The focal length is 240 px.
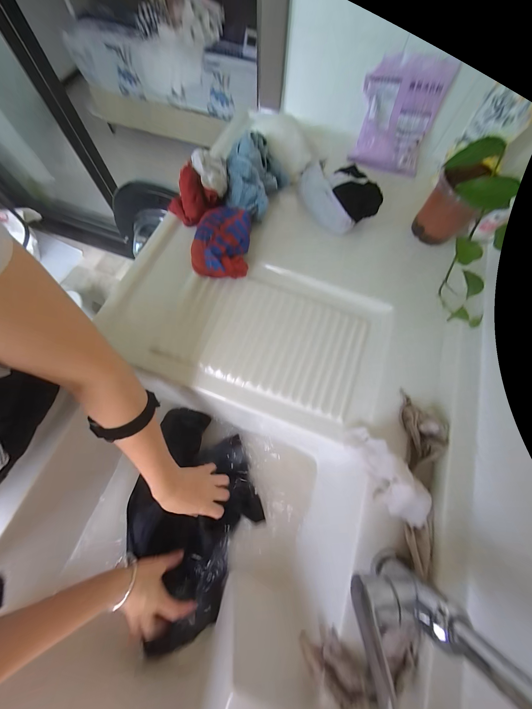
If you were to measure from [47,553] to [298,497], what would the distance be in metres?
0.414

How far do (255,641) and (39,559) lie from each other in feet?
1.150

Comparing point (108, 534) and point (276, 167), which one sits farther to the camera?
point (276, 167)

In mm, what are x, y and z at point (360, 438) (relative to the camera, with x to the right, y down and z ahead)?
(137, 121, 351)

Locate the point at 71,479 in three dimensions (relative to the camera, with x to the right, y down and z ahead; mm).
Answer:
(-351, 226, 437)

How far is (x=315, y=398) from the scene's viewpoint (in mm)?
391

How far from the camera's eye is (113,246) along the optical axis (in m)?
1.606

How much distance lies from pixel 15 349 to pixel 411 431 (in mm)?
442

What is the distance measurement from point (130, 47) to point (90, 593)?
2.805m

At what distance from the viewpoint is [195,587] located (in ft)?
1.325

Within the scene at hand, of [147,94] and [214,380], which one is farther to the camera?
[147,94]

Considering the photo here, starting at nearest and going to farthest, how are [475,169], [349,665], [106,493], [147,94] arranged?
[349,665] → [475,169] → [106,493] → [147,94]

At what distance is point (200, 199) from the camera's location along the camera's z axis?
441 mm

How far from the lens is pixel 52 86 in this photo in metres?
0.868

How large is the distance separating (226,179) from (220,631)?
2.499 feet

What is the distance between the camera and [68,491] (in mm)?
430

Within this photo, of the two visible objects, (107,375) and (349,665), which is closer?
(107,375)

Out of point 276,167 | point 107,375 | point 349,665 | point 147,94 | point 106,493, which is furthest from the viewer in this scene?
point 147,94

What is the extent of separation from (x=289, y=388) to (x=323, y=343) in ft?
0.334

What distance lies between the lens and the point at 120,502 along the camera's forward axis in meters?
0.454

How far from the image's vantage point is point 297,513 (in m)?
0.444

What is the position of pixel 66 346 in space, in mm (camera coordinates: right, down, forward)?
(-151, -6, 184)

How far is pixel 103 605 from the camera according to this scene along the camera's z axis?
298 millimetres
